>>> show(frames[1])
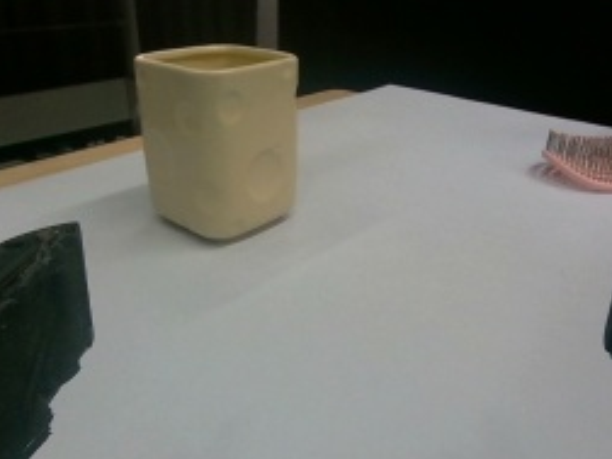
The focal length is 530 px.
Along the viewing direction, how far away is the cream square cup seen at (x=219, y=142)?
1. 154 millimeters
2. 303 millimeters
2.
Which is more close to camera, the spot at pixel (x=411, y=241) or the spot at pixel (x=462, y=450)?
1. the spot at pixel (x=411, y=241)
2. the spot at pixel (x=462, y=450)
2.
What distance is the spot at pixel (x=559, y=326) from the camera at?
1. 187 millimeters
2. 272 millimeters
2.
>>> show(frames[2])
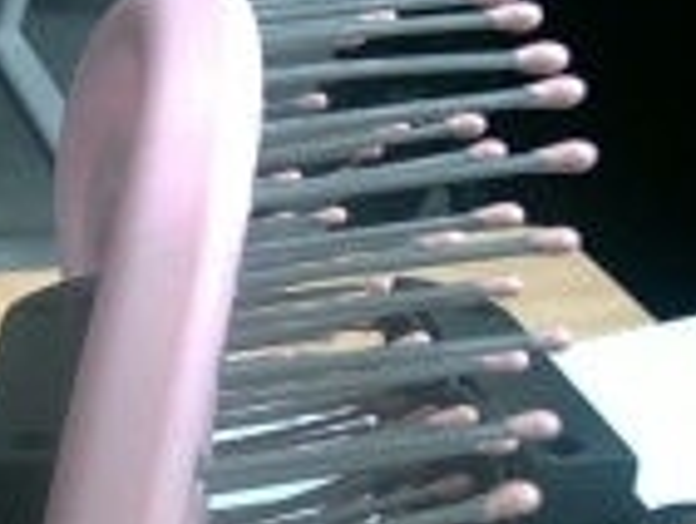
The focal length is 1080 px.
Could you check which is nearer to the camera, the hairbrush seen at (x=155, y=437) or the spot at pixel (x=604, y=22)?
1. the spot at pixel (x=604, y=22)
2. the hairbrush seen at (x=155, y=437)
2.
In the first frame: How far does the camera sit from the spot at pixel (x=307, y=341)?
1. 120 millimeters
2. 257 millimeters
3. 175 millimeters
2.
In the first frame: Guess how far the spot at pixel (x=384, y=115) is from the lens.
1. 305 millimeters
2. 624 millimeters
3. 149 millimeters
2.
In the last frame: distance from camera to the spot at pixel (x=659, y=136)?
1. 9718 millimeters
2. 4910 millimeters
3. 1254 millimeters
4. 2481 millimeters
3.
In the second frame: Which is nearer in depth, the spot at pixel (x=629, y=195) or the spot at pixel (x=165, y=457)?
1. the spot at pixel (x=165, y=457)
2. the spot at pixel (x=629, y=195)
1.
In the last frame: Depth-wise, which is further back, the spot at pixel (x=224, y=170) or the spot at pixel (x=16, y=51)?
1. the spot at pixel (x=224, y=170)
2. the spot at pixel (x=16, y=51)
2.
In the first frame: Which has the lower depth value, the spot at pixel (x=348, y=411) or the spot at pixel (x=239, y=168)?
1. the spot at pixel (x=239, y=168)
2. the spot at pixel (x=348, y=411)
2.
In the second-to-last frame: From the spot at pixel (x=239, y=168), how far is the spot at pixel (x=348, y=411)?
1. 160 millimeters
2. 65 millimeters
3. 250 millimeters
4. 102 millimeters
1.
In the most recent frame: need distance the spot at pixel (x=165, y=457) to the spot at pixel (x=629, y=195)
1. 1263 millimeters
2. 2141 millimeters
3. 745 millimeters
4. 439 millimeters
1.
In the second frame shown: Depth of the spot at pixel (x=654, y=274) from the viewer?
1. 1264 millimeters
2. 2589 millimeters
1.
